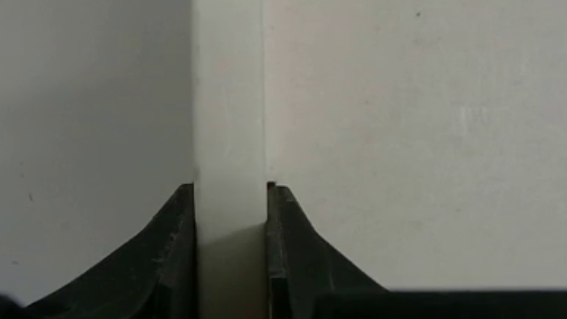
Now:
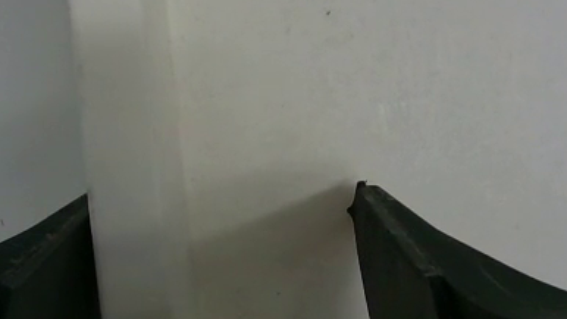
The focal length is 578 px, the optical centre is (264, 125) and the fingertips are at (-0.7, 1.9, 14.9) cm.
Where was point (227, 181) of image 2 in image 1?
[306, 173]
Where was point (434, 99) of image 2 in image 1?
[516, 108]
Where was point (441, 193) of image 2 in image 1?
[515, 201]
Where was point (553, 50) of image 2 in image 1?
out of view
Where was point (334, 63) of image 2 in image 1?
[421, 65]
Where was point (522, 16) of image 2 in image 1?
out of view
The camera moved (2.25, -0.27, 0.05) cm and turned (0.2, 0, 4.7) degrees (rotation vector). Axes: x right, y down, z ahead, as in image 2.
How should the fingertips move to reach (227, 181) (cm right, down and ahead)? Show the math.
In image 1: (306, 173)
Lens distortion: small
With the camera's turn undone = (306, 173) rotated by (-0.2, 0, -4.7) degrees = (310, 171)
Disparity in x = 310 - 227 = 83 px
Pixels from centre = 310 - 264 = 46 px
Depth = (focal length * move right - pixels from centre * move ahead) / disparity = (578 * 2.25 - 46 * 0.05) / 83 = (1300.5 - 2.3) / 83 = 1298.2 / 83 = 15.6 cm
Right of the camera = (x - centre x) * depth / focal length = (227 - 264) * 15.6 / 578 = -1.0 cm
Down from the camera = (y - centre y) * depth / focal length = (181 - 125) * 15.6 / 578 = 1.5 cm
Offset = (right, down, depth) - fingertips = (-1.0, 1.5, 15.6) - (-0.7, 1.9, 14.9) = (-0.3, -0.4, 0.7) cm
If I closed now, would that point be between the fingertips? maybe
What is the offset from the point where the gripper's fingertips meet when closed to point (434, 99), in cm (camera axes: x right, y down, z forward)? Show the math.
In image 1: (516, 108)
Lens distortion: small
With the camera's turn undone = (516, 108) rotated by (-0.2, 0, -4.7) degrees = (514, 89)
Disparity in x = 514 - 434 = 80 px
Pixels from centre = 514 - 264 = 250 px
Depth = (focal length * move right - pixels from centre * move ahead) / disparity = (578 * 2.25 - 250 * 0.05) / 80 = (1300.5 - 12.5) / 80 = 1288 / 80 = 16.1 cm
Right of the camera = (x - centre x) * depth / focal length = (434 - 264) * 16.1 / 578 = 4.7 cm
Down from the camera = (y - centre y) * depth / focal length = (99 - 125) * 16.1 / 578 = -0.7 cm
Offset = (right, down, depth) - fingertips = (4.7, -0.7, 16.1) - (-0.7, 1.9, 14.9) = (5.4, -2.6, 1.2) cm
If I closed now, would that point be between the fingertips? no
